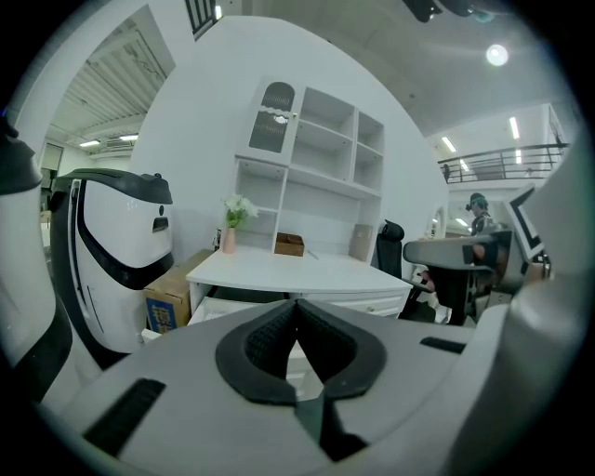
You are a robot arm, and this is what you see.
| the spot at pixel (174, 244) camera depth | 0.826 m |
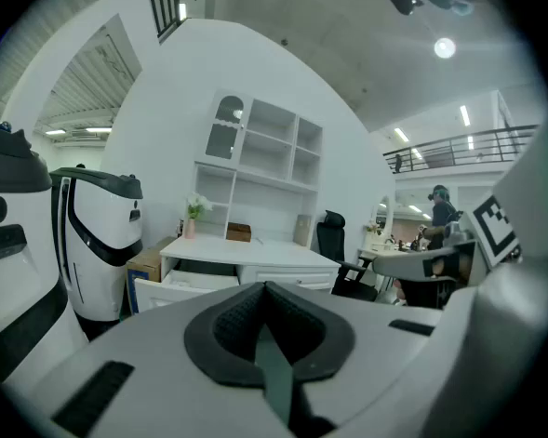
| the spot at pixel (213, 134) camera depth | 0.821 m |
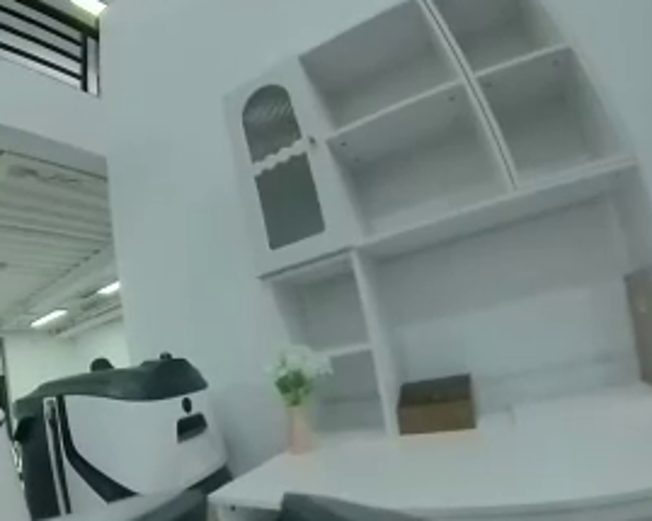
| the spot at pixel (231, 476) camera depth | 1.149 m |
